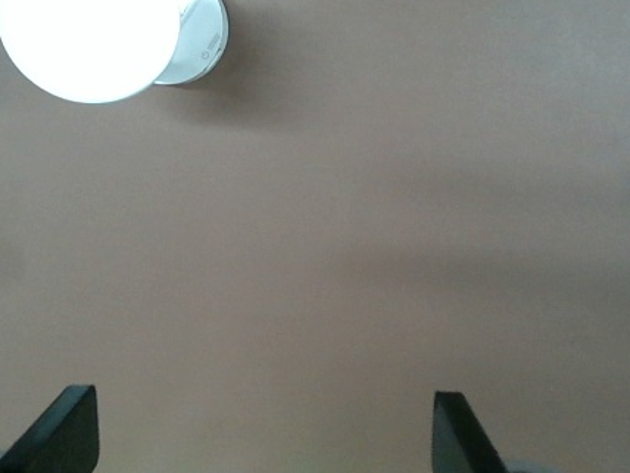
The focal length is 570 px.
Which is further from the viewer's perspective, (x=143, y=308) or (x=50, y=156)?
(x=143, y=308)

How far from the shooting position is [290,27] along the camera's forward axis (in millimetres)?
578

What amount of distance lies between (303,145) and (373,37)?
0.132 meters

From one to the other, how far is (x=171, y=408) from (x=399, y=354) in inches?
11.08

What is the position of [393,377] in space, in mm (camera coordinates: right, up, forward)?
(93, -166, 684)

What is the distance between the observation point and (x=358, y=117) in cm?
60.3

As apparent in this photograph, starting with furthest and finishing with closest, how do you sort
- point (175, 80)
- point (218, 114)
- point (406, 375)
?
point (406, 375) > point (218, 114) > point (175, 80)

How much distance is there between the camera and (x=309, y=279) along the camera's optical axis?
25.60 inches

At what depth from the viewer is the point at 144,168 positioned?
615mm

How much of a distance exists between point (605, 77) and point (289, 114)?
0.335 meters

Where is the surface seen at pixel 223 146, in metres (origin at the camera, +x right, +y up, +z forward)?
(-0.099, 0.097, 0.610)

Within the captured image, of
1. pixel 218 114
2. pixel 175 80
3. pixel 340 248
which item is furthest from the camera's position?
pixel 340 248

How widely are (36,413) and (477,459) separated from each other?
70.7 centimetres

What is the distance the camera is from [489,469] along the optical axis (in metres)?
0.118

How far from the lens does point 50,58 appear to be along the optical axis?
36.3cm

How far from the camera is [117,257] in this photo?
0.642m

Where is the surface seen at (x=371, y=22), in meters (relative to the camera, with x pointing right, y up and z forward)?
(0.058, 0.220, 0.578)

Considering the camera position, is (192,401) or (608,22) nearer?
(608,22)

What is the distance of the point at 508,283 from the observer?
25.76 inches

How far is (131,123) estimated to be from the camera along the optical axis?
0.602 metres

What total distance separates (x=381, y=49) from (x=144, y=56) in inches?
11.33

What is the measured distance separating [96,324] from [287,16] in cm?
40.9

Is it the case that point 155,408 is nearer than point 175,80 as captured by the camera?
No
